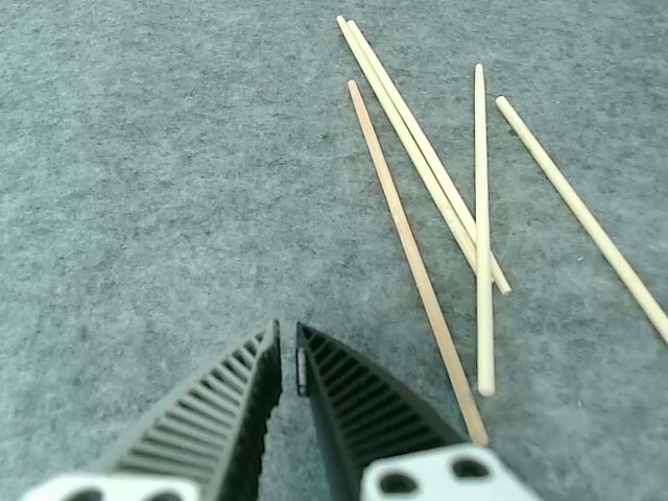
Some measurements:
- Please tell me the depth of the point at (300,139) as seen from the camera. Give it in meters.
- The point at (300,139) sits about 0.24 meters away.
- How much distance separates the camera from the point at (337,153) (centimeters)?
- Maybe 24 centimeters.
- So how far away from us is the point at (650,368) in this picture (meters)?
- 0.18 meters from the camera.
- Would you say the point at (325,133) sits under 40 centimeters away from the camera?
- yes
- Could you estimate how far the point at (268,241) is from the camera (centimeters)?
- It's about 21 centimeters away.
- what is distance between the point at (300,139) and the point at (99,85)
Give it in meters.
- roughly 0.12 meters
